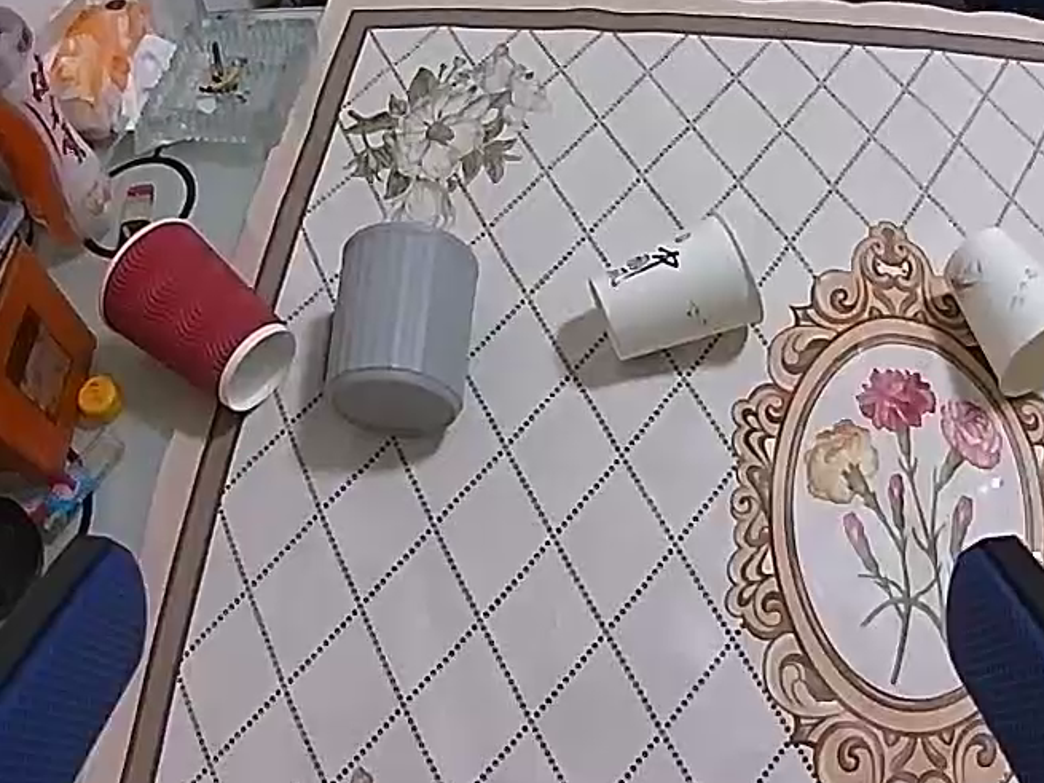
Query: From this photo, how wide is the grey cup at 404,286, in centimetres? No need to be exact. Write numbers in words.
Result: eight centimetres
Query: Which has the bigger maximum extent, the grey cup at 404,286 or the white paper cup at 695,286?
Result: the grey cup
Query: From where this photo was taken, how far away is the red ribbed cup at 174,292, in centimetres? No need to be exact. Write numbers in words.
Result: fifty-six centimetres
